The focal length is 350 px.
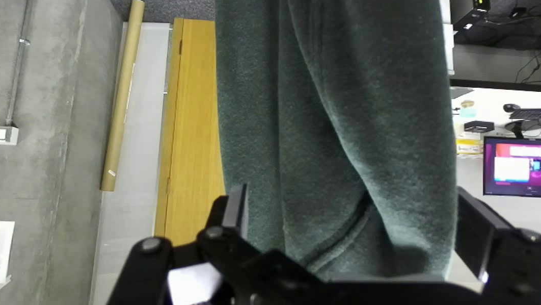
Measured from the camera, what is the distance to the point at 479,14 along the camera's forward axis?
176.1 centimetres

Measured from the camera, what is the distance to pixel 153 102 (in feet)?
8.005

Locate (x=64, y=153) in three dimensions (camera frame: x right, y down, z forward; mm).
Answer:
(-1079, 4, 1839)

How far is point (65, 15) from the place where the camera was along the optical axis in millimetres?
1962

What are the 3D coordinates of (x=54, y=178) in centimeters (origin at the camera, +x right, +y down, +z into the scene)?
(-111.6, 13.3, 181.3)

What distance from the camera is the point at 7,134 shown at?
1782 millimetres

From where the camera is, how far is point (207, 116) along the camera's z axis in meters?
2.375

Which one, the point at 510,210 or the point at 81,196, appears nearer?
the point at 81,196

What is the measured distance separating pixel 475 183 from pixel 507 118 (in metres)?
0.594

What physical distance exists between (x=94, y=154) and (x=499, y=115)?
8.005 feet

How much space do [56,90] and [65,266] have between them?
3.142 ft

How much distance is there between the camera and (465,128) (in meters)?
2.237

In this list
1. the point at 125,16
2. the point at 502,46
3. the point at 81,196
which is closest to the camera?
the point at 81,196

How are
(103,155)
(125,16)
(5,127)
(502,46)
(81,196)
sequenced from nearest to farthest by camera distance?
(5,127), (81,196), (103,155), (125,16), (502,46)

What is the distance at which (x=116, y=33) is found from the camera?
2421mm

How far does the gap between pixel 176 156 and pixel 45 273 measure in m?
0.956

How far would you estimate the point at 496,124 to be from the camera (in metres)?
2.194

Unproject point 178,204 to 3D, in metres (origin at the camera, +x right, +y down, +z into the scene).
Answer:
(-0.599, 0.339, 2.266)

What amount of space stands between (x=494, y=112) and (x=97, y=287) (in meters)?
2.633

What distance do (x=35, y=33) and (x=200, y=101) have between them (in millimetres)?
982

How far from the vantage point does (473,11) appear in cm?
174.5

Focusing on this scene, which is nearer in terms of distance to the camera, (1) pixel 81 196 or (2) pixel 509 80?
(1) pixel 81 196
